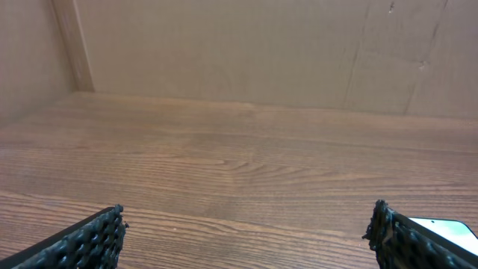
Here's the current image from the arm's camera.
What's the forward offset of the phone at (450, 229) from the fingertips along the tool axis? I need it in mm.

Close to 136 millimeters.

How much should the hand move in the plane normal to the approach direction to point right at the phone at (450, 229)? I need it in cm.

It's 24.9 centimeters to the right and 15.2 centimeters down in the gripper's frame.

